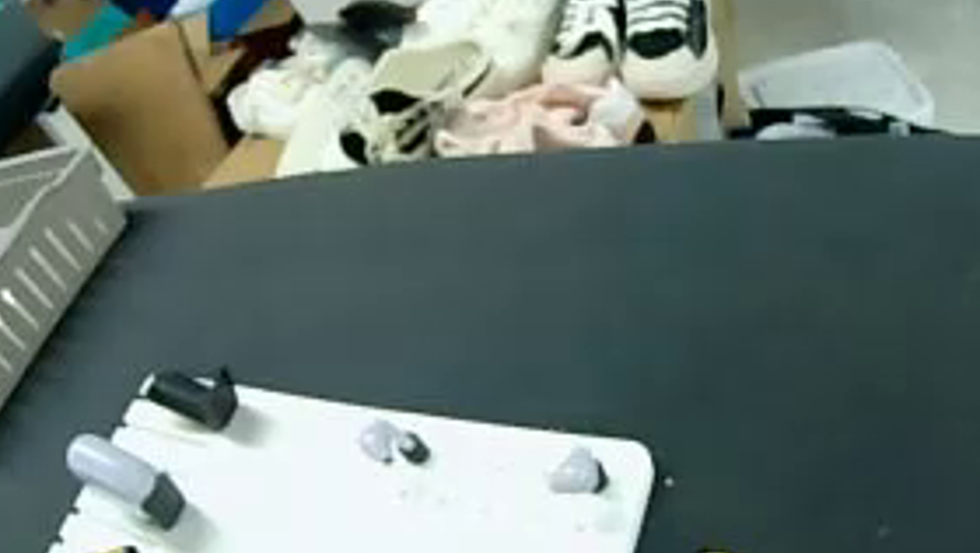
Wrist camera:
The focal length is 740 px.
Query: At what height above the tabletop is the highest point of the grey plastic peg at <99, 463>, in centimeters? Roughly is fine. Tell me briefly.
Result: Its top is 6 centimetres up.
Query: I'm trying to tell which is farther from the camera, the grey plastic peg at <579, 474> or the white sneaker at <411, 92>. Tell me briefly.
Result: Probably the white sneaker.
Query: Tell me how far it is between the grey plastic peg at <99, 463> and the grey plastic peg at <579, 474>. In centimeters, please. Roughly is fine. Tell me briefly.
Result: That's roughly 22 centimetres.
